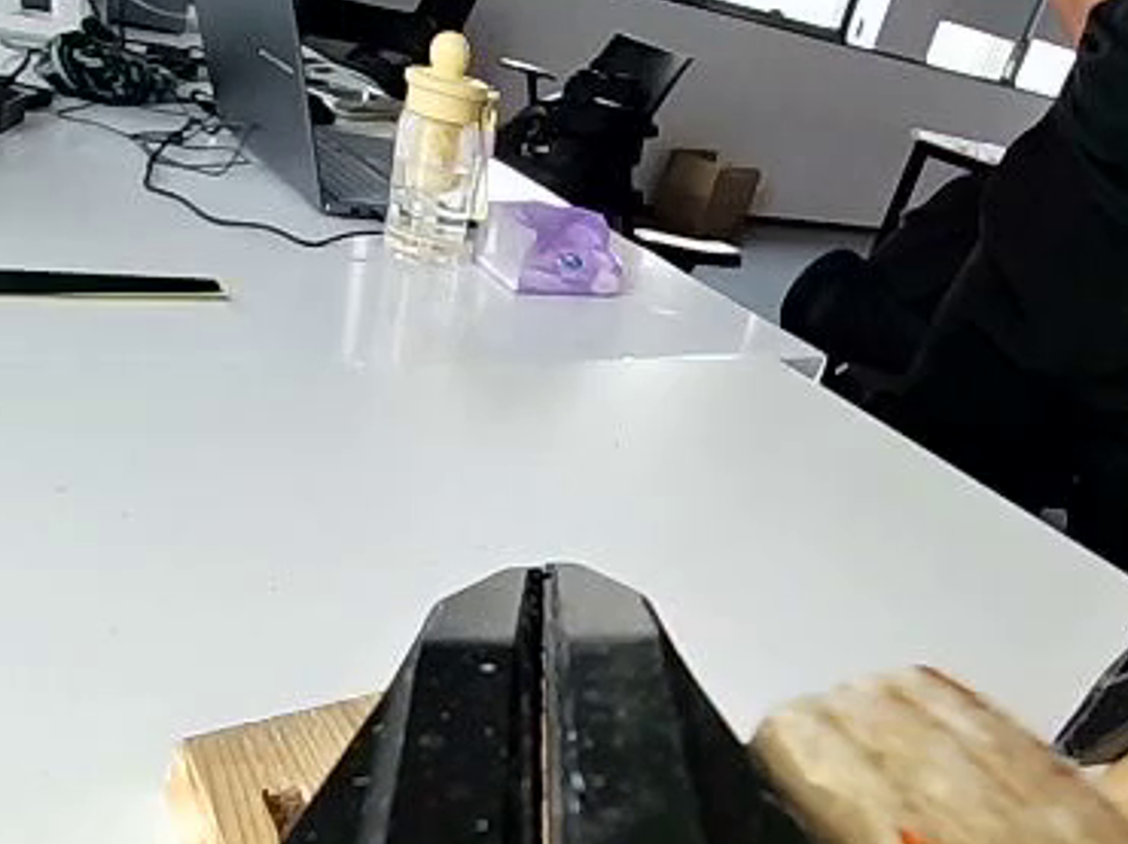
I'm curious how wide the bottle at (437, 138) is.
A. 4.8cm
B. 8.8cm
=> B
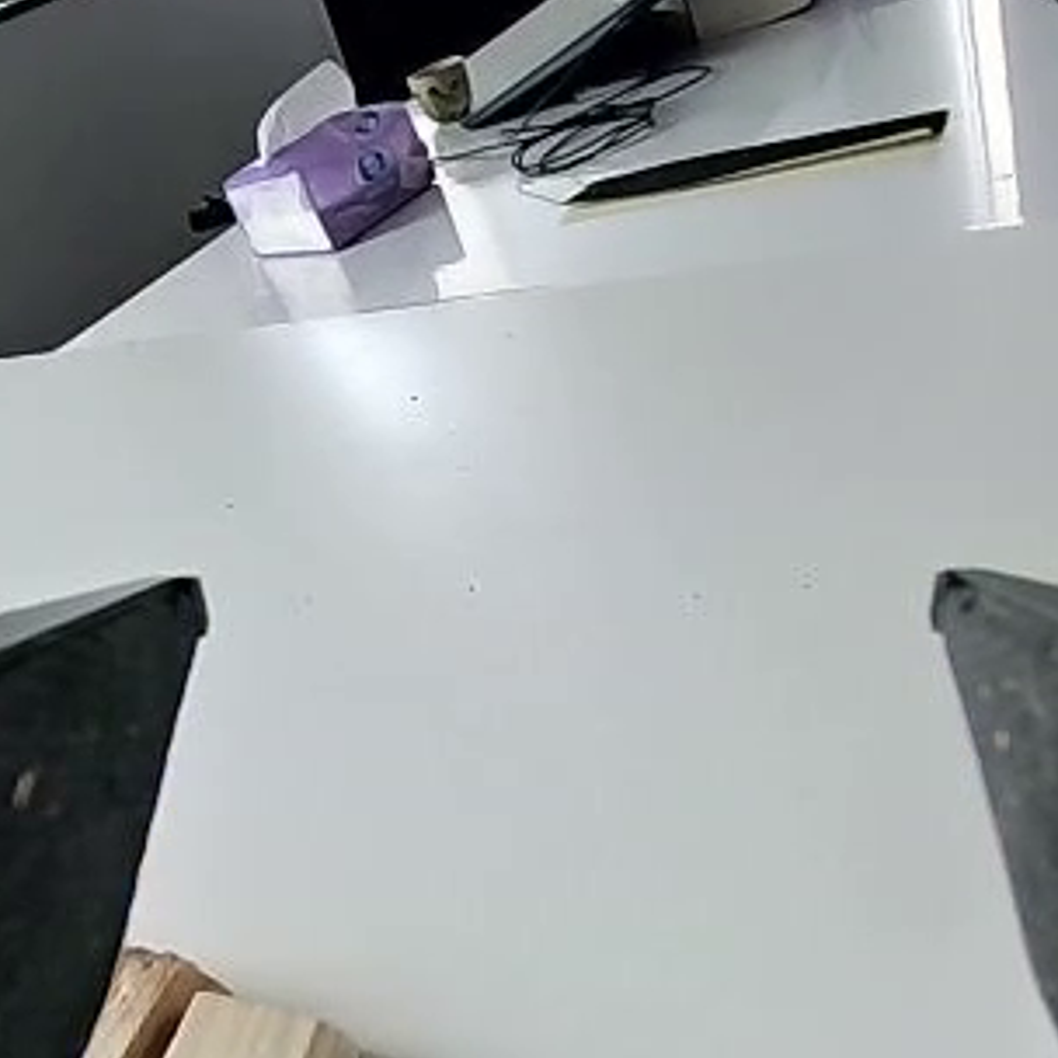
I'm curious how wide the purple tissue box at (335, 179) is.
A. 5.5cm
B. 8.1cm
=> B
